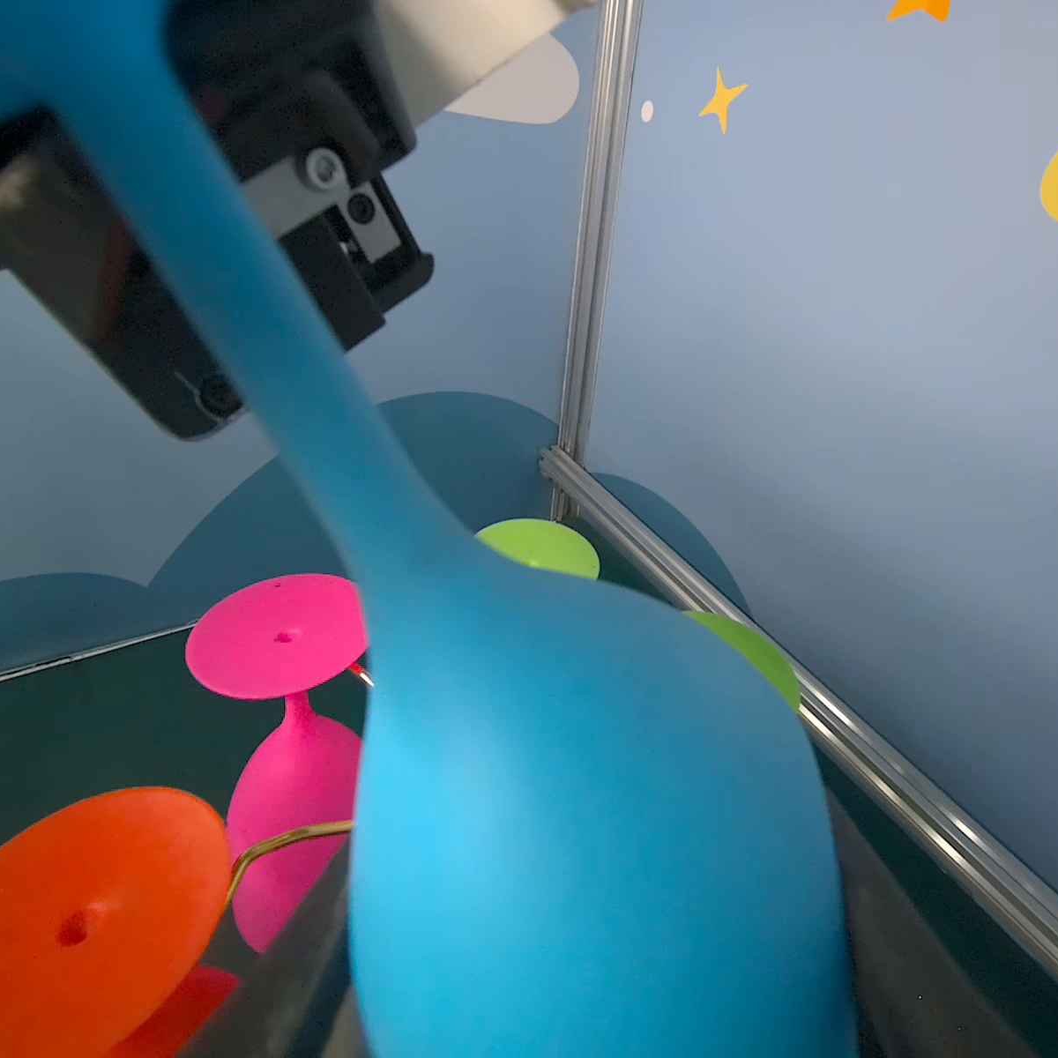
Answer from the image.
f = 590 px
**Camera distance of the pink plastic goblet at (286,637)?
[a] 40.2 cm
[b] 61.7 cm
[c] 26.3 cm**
[c] 26.3 cm

